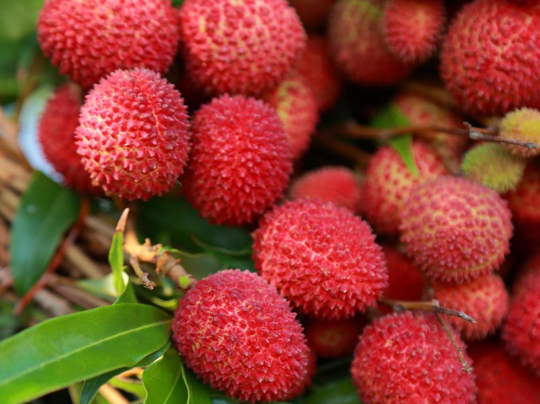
Ranking pixel (x=533, y=241) and pixel (x=454, y=248) by distance from the camera, which comes out farther?
A. pixel (x=454, y=248)
B. pixel (x=533, y=241)
B
How far away does the red lychee fruit at (x=242, y=338) sit from the point where this was shot?
A. 56.1 cm
B. 34.4 cm
C. 12.9 cm
D. 21.1 cm
D
Distance of pixel (x=495, y=345) from the lens?
A. 25.6 cm
B. 51.0 cm
A
Please report the distance between the lens and pixel (x=422, y=324).
A. 23.0 cm
B. 90.4 cm
C. 45.5 cm
A
